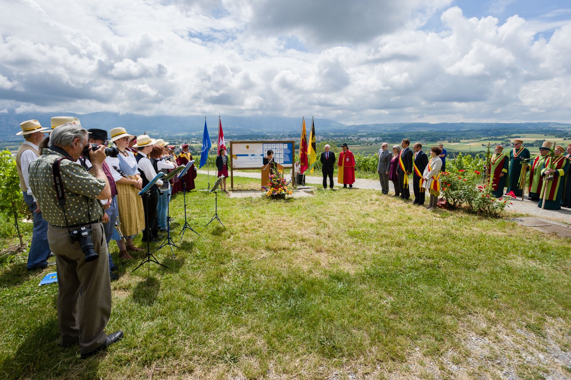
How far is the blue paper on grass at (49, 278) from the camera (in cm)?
419.3
